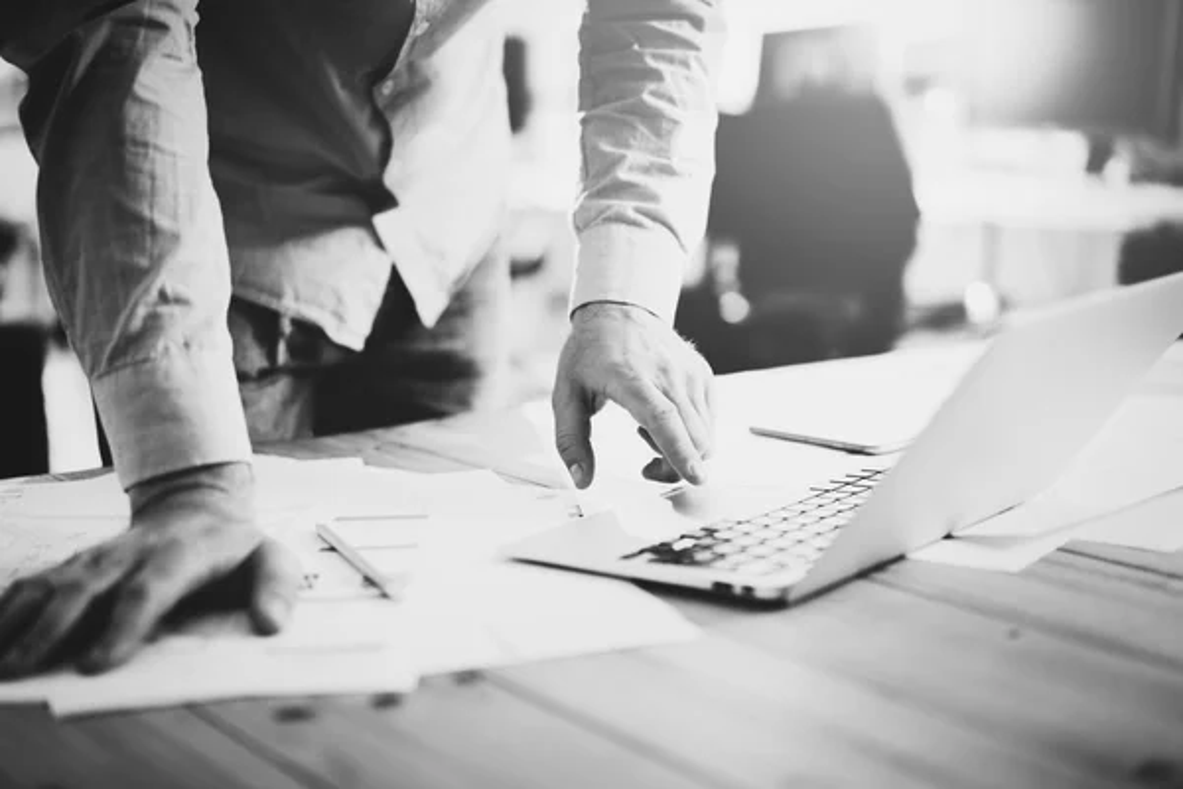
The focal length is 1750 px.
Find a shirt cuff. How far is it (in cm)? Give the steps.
Pixel: (172, 413)
Edge pixels: (103, 425), (241, 401)
Apparent size = sqrt((241 - 103)**2 + (425 - 401)**2) = 140 px
Real size ~ 8.9 cm
Depth = focal length * real size / apparent size = 1750 * 8.9 / 140 = 111.2 cm
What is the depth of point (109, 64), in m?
1.154
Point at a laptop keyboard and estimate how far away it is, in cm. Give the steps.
Pixel: (769, 533)
Edge pixels: (622, 557), (886, 472)
Apparent size = sqrt((886 - 622)**2 + (557 - 472)**2) = 277 px
Real size ~ 17.6 cm
Depth = focal length * real size / apparent size = 1750 * 17.6 / 277 = 111.2 cm
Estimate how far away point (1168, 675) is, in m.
0.930
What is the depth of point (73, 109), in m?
1.154
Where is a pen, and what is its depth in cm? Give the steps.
Pixel: (363, 549)
Edge pixels: (318, 523), (409, 573)
Apparent size = sqrt((409 - 318)**2 + (573 - 523)**2) = 104 px
Real size ~ 6.5 cm
Depth = focal length * real size / apparent size = 1750 * 6.5 / 104 = 109.4 cm
